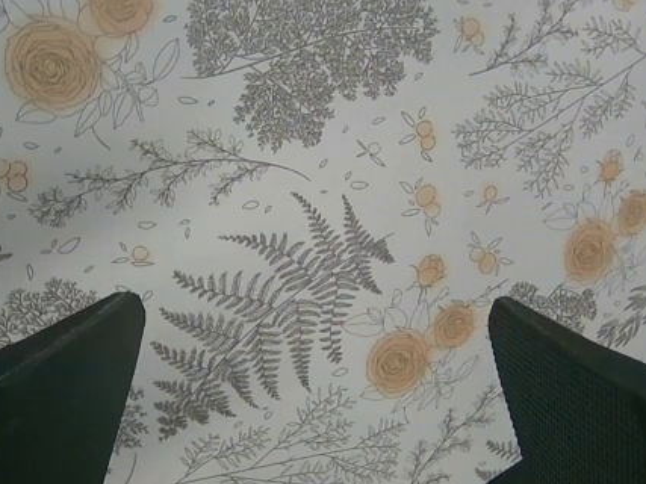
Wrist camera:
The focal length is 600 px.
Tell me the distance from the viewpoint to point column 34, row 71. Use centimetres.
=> 25.4
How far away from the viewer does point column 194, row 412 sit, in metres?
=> 0.310
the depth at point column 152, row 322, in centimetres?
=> 29.3
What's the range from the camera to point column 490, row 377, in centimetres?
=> 37.3
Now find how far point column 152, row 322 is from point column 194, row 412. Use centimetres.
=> 5.4
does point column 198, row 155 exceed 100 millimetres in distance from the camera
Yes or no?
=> yes
